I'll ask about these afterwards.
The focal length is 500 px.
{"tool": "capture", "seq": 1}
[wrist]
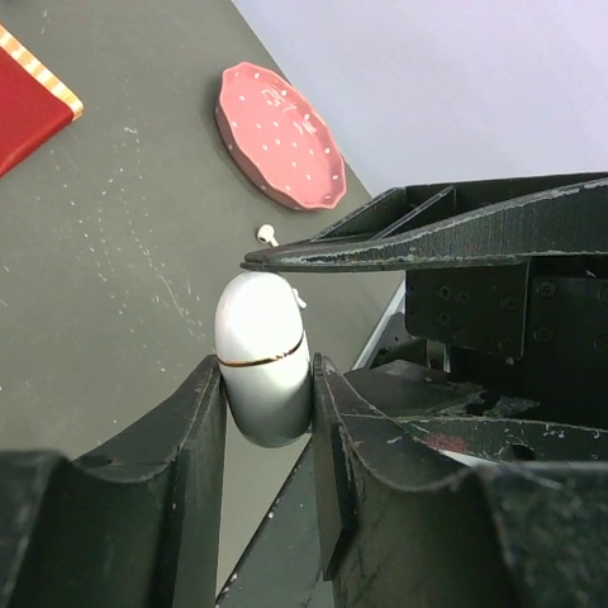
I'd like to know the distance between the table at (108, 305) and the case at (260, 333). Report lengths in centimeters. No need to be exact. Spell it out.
twenty-six centimetres

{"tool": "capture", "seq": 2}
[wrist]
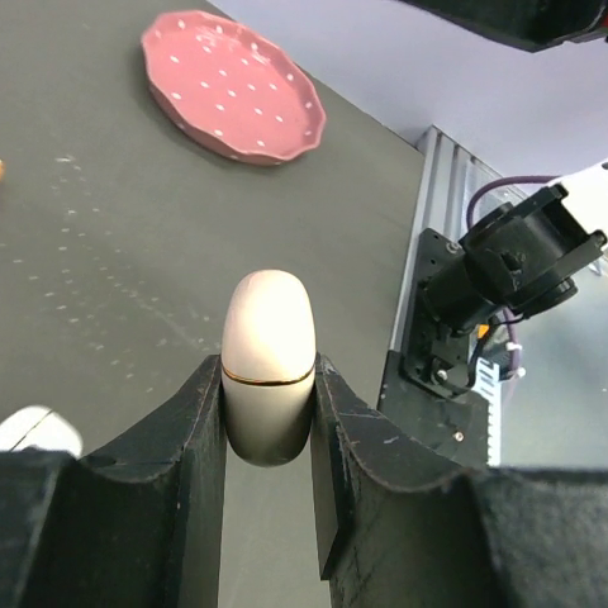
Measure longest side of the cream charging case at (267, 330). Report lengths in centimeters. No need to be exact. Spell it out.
five centimetres

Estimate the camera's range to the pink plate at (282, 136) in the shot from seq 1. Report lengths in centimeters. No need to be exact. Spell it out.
fifty-nine centimetres

